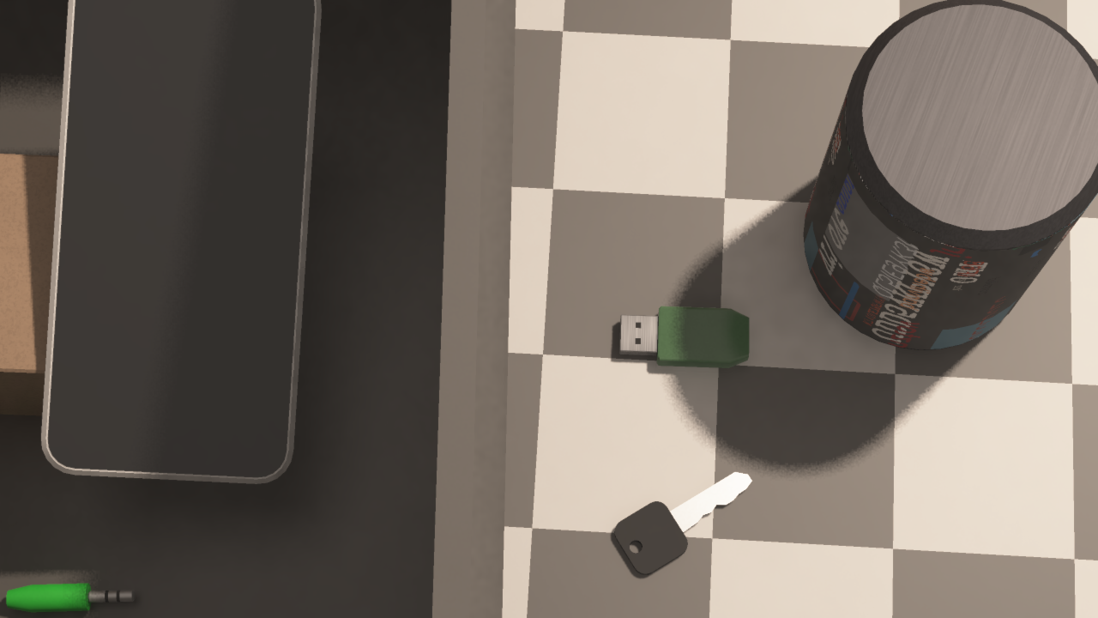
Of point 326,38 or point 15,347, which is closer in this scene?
point 15,347

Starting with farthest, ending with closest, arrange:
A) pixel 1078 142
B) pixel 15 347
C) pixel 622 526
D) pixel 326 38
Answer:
pixel 326 38 > pixel 622 526 > pixel 15 347 > pixel 1078 142

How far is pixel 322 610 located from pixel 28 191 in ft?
0.505

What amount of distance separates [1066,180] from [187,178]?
9.67 inches

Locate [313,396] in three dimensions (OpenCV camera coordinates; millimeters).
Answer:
(-74, 28, 650)

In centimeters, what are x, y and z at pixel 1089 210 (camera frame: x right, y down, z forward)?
(17.6, -3.2, 66.9)

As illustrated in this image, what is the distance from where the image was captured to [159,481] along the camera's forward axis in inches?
25.28

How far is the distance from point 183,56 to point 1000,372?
27.2cm

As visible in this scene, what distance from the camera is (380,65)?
2.236 feet

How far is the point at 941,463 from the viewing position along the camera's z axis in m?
0.646

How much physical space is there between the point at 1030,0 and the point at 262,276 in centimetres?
27.8

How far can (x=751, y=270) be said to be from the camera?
2.178 ft

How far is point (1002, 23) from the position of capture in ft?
1.865

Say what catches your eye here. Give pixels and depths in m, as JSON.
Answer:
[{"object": "plug", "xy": [62, 597], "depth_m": 0.624}, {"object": "can", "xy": [952, 172], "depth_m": 0.556}]

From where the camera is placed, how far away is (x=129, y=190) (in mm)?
589

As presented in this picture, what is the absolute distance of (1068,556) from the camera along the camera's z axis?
63.7cm

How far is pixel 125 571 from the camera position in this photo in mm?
634

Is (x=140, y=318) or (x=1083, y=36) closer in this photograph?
(x=140, y=318)
